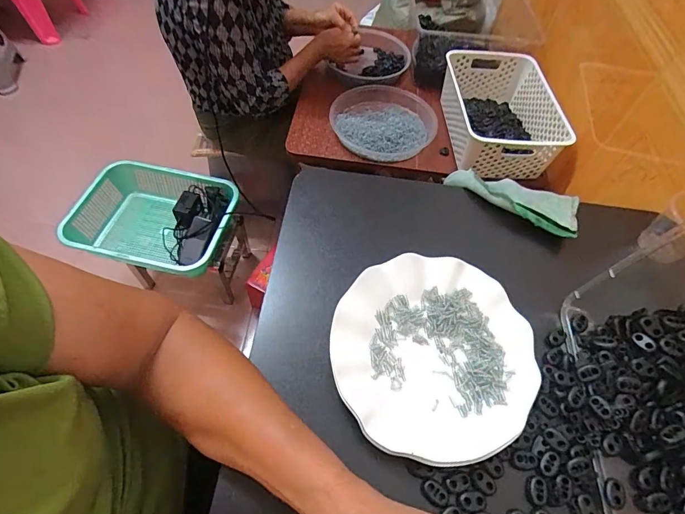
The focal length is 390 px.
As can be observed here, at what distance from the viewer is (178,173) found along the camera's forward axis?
45.10 inches

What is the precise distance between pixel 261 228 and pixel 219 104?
0.51 meters

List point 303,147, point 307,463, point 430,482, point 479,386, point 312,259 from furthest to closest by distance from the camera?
point 303,147, point 312,259, point 479,386, point 430,482, point 307,463

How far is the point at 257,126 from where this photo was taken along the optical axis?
1.06 meters

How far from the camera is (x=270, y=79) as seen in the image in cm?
89.9

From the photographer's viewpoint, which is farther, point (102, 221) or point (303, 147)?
point (102, 221)

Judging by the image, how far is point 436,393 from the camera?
0.34m

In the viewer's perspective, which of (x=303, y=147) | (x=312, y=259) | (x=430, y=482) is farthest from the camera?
(x=303, y=147)

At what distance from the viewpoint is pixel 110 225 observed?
3.654 feet

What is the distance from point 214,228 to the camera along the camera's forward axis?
1019 mm

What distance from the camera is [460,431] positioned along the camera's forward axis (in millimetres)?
323

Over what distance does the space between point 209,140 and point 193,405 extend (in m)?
1.05

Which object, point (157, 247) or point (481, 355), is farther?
point (157, 247)

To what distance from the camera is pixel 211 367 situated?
305 millimetres

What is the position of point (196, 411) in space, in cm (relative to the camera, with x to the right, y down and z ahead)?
(-10.7, 11.4, 28.2)

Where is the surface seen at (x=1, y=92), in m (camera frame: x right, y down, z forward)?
(-1.748, -0.845, 1.973)

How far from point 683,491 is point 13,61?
2.78 metres

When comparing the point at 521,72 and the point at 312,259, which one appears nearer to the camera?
the point at 312,259

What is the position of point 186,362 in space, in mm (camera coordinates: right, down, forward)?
(-123, 83, 303)

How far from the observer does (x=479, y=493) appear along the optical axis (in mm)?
309

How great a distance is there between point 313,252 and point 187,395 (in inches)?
8.03

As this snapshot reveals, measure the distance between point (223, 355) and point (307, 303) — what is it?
0.11m

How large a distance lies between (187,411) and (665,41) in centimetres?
76.8
